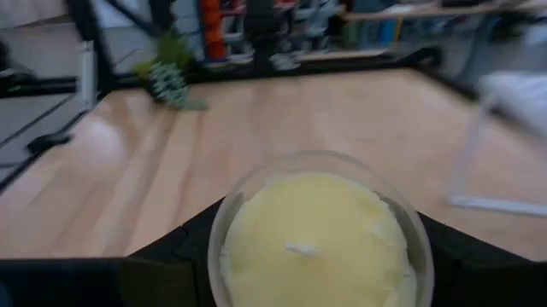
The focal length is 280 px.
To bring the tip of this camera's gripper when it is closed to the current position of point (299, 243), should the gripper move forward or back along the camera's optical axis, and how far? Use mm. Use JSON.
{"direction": "back", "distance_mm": 40}

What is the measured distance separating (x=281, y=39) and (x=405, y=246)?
2.109ft

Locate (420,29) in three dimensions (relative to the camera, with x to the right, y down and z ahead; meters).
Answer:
(1.669, -1.444, 3.140)

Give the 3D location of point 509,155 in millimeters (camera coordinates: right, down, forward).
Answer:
(318, 1, 370)

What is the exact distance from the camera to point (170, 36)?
52.8 cm

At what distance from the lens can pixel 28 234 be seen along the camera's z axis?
0.284 m

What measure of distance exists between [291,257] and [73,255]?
285mm

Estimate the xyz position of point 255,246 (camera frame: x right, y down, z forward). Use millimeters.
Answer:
(-5, 24, 71)

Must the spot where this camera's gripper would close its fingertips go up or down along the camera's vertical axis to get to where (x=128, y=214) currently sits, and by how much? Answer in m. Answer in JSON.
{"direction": "down", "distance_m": 0.048}

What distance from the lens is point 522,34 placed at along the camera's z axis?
3.573 m

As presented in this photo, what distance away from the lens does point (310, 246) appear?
2.71 inches

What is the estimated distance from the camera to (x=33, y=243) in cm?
27.5

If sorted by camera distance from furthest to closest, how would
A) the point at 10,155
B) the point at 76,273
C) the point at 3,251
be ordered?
1. the point at 10,155
2. the point at 3,251
3. the point at 76,273

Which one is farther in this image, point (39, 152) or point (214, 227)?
point (39, 152)

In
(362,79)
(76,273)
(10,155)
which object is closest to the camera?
(76,273)

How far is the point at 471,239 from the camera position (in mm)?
66

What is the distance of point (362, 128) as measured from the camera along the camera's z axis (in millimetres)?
446

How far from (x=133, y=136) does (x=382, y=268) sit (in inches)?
18.27

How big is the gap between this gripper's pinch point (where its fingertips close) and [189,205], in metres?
0.234

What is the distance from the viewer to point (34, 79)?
0.635 metres

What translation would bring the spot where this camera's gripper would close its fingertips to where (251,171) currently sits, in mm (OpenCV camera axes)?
(-41, 4, 250)

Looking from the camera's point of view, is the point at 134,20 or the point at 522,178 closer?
the point at 522,178

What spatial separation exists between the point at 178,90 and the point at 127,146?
15.8 cm

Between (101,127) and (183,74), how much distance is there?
0.178 metres

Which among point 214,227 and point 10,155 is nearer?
point 214,227

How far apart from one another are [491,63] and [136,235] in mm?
3910

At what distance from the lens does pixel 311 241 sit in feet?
0.227
